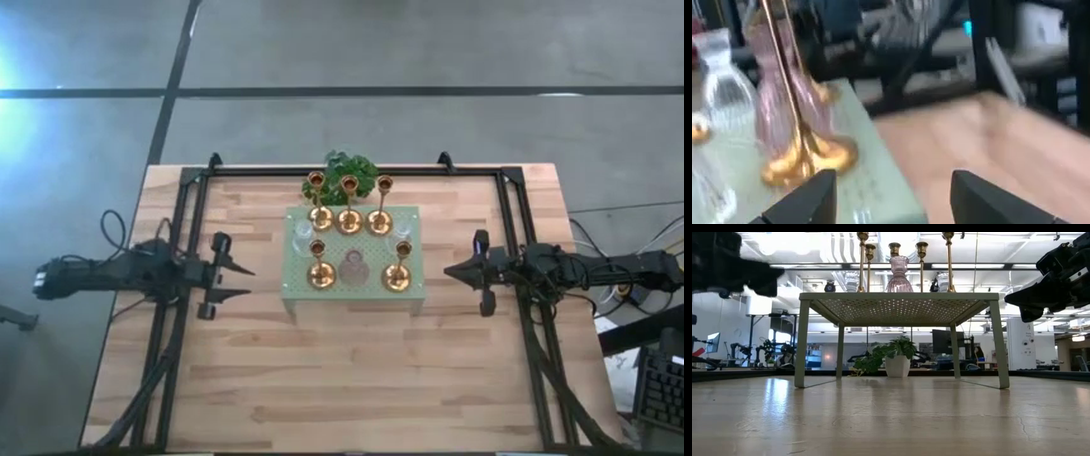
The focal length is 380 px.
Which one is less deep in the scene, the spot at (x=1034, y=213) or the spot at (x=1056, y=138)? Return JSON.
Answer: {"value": "spot at (x=1034, y=213)"}
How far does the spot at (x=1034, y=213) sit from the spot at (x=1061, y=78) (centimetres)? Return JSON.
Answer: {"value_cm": 77.4}
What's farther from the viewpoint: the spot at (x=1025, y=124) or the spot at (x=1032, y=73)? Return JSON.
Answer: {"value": "spot at (x=1032, y=73)"}
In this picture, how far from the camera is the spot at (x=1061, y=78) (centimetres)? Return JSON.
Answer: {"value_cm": 78.3}
